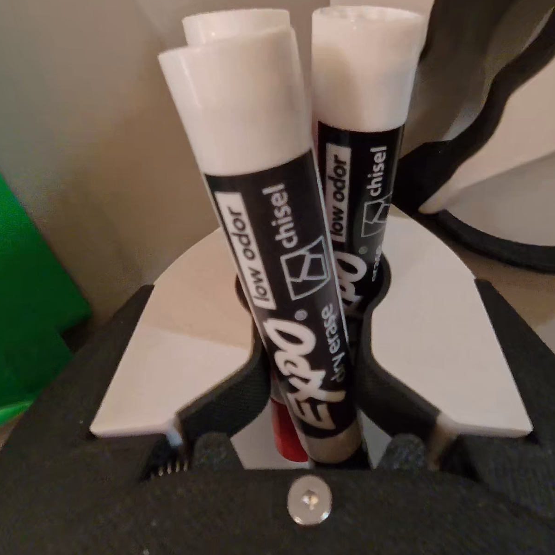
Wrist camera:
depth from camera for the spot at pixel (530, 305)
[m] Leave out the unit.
0.137
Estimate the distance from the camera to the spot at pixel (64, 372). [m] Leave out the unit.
0.079
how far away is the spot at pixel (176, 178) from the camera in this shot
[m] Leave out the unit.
0.148
